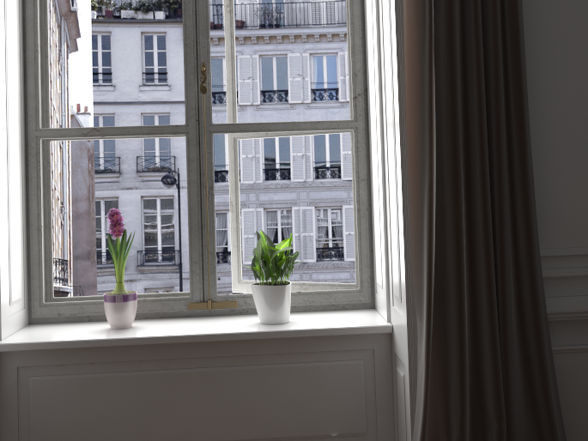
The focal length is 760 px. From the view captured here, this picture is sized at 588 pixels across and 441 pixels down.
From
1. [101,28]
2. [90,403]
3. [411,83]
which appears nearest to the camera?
[411,83]

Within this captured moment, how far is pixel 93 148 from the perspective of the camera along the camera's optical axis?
19.5 feet

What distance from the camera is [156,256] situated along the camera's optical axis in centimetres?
608

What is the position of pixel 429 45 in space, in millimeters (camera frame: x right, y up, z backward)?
(443, 573, -2427)

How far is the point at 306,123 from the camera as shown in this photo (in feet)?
10.6

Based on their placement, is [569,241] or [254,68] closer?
[569,241]

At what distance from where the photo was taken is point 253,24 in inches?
238

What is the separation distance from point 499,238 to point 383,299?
722 millimetres

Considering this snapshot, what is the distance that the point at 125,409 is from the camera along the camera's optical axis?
9.67ft

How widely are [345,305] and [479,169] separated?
3.51ft

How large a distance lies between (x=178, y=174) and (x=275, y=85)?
105 cm

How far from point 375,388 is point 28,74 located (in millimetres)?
1912

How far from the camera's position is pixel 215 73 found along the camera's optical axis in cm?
606

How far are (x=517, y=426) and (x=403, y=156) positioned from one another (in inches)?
37.5

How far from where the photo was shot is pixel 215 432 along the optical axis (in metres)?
2.97

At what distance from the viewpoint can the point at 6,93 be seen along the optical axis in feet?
9.78

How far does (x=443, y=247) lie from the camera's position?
2.49 meters

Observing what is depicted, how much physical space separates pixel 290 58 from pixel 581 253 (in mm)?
3867

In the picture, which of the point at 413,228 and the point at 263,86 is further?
the point at 263,86

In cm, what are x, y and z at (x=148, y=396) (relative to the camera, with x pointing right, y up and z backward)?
(-55, -66, -295)

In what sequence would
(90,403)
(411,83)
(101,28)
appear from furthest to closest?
(101,28), (90,403), (411,83)

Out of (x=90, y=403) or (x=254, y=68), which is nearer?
(x=90, y=403)

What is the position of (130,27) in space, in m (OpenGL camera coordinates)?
(-1.31, 1.54, -5.97)
